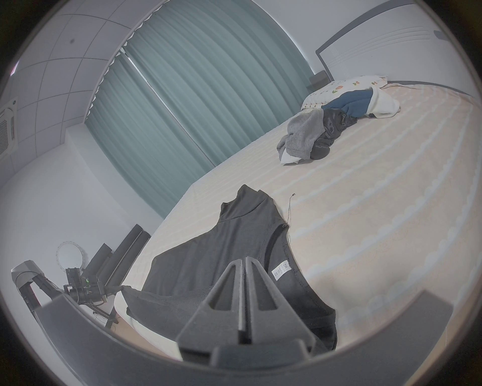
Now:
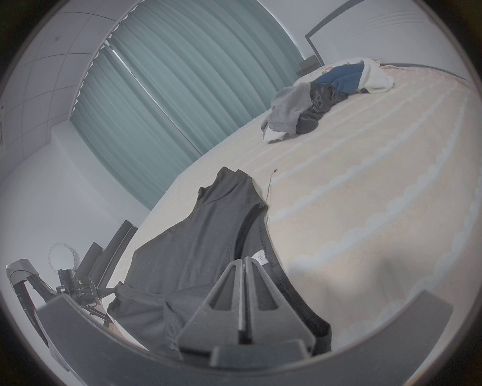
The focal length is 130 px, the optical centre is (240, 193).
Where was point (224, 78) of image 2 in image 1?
[237, 92]
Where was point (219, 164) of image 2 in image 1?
[236, 179]
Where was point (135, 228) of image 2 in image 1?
[147, 233]
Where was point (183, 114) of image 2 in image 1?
[197, 126]
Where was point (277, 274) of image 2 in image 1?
[298, 278]
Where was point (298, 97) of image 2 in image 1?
[313, 125]
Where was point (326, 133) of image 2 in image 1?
[336, 161]
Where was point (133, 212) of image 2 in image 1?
[144, 217]
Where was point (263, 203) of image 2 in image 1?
[285, 223]
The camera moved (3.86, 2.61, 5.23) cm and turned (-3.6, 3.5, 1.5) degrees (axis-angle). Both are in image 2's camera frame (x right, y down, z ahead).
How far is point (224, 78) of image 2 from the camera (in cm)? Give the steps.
Same point in image 1: (237, 92)
Lens distortion: too large to triangulate
Depth ≈ 111.2 cm
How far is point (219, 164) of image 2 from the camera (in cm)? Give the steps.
Same point in image 1: (236, 179)
Lens distortion: small
With the camera's turn undone = (236, 179) rotated by (3.6, -3.5, -1.5) degrees = (227, 171)
Shift in x = 227 - 219 = 8 px, too small to triangulate
Depth ≈ 58.1 cm
